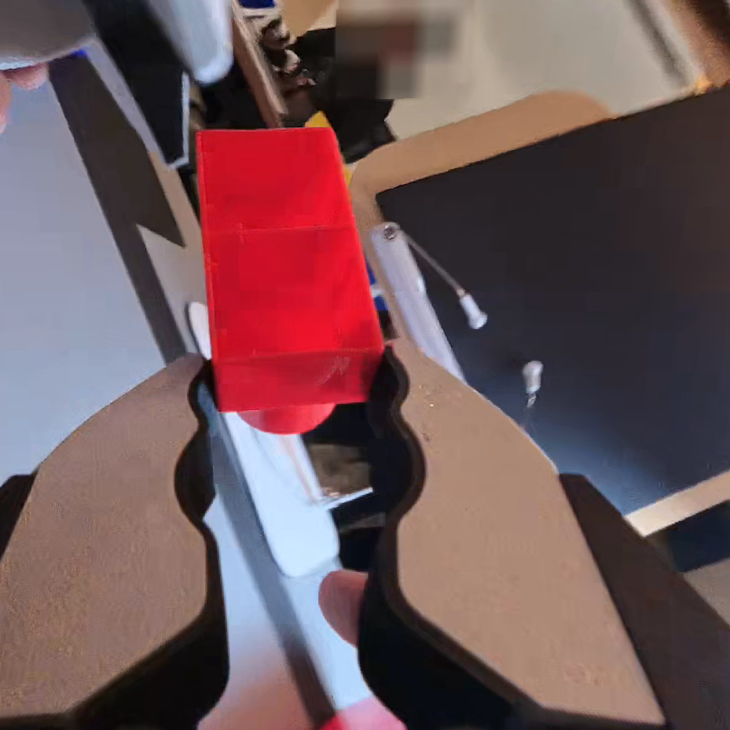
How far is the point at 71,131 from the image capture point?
0.416m

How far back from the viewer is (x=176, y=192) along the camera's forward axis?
23.18 inches

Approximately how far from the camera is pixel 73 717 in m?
0.057

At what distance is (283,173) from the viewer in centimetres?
14.1

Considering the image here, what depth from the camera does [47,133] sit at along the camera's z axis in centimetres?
38.1

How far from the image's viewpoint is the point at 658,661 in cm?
6.9

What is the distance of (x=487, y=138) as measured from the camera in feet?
1.717

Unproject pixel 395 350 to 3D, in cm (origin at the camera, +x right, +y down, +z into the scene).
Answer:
(0.5, -0.2, 12.5)

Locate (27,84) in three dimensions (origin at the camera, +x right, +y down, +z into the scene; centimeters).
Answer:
(-8.9, -7.2, 16.0)

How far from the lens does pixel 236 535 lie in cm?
39.0

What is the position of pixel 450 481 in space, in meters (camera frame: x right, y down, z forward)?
(0.012, 0.017, 0.093)

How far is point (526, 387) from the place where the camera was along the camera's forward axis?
1.531ft
